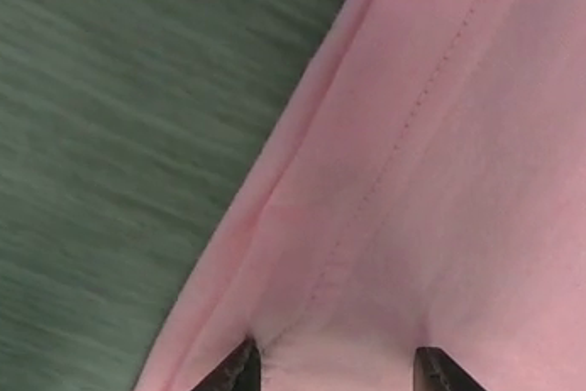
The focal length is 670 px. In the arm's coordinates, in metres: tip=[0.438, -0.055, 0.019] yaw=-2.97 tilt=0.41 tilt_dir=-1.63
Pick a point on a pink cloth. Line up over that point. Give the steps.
Pink cloth: pixel (581, 148)
Going straight down, the gripper lands at: (338, 344)
Gap right in the image: about 0.051 m
Gap up in the image: about 0.046 m
Image right, in the arm's axes = (cos(yaw), sin(yaw)) = (cos(-2.97), sin(-2.97)) = (-0.985, -0.171)
Image up, in the arm's axes = (-sin(yaw), cos(yaw)) = (0.171, -0.985)
Move = gap right * image right + gap up * image up = 0.051 * (-0.985, -0.171) + 0.046 * (0.171, -0.985) = (-0.042, -0.054) m
New position = tip + move = (0.438, -0.055) + (-0.042, -0.054) = (0.396, -0.109) m
Length of the move = sqrt((-0.042)^2 + (-0.054)^2) = 0.068 m
Lined up to begin with (within 0.02 m)? 0.068 >= 0.02, so no
